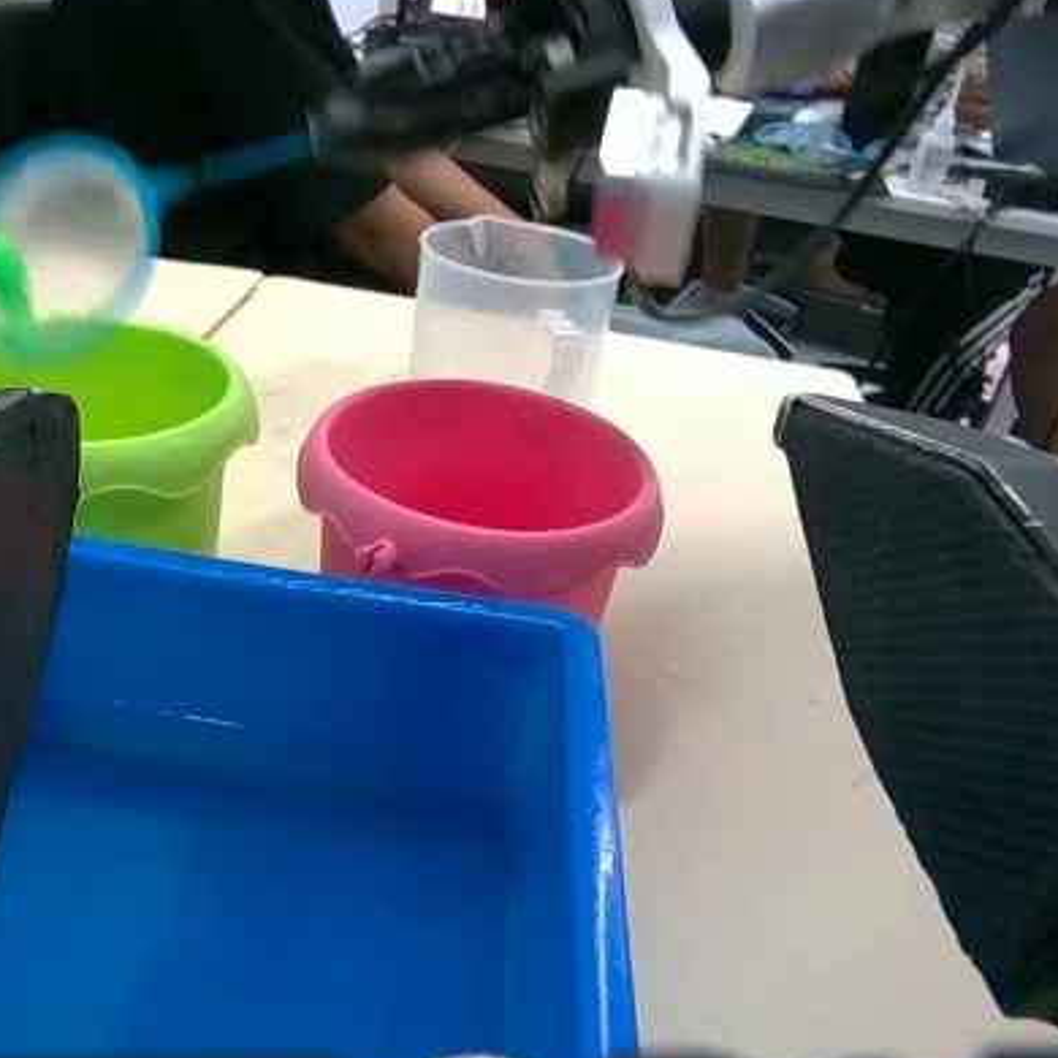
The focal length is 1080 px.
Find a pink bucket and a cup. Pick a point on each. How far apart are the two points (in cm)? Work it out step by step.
Pink bucket: at (486, 489), depth ≈ 42.8 cm
Cup: at (516, 299), depth ≈ 45.3 cm
Offset across the image ≈ 8.1 cm
Depth offset = 45.3 - 42.8 = 2.5 cm
Distance = √(offset across the image² + depth offset²) = √(8.1² + 2.5²) = 8.5 cm
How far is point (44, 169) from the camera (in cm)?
37.2
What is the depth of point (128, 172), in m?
0.381
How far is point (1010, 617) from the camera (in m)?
0.067
